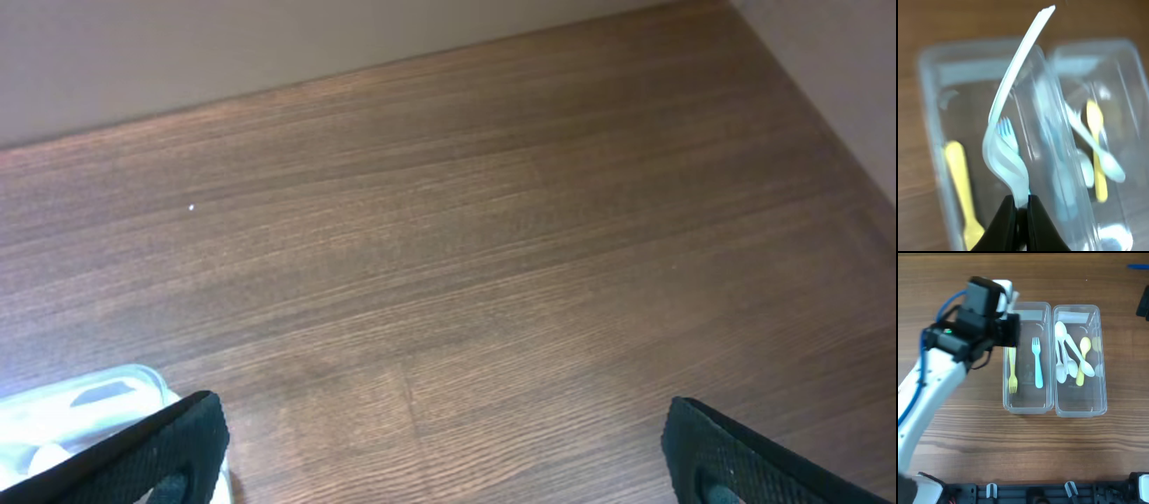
finger-to-container at (84, 408) gap (centimeters): 25.7
